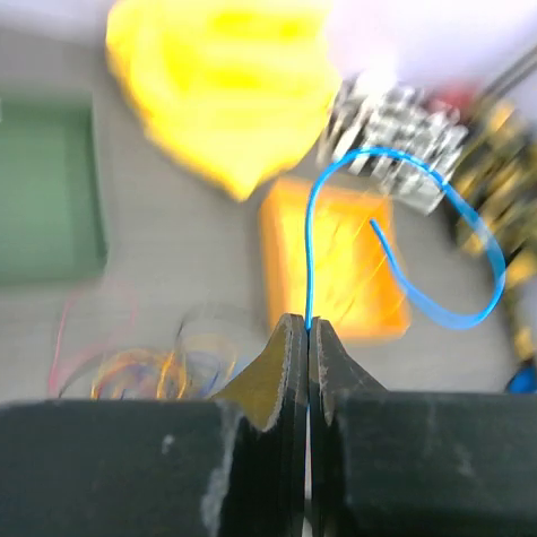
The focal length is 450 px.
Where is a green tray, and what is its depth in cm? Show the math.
Position in the image: (27, 217)
Endpoints: (29, 94), (29, 280)
Span in the image = 280 − 94 = 186 px
Actual span ≈ 19.6 cm
Depth = focal length × actual span / span in the image = 450 × 19.6 / 186 = 47.4 cm
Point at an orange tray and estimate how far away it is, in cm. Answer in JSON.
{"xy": [358, 296], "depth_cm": 66.1}
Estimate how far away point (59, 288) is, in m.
0.465
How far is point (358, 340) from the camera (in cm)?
63.3
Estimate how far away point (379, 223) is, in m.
0.683
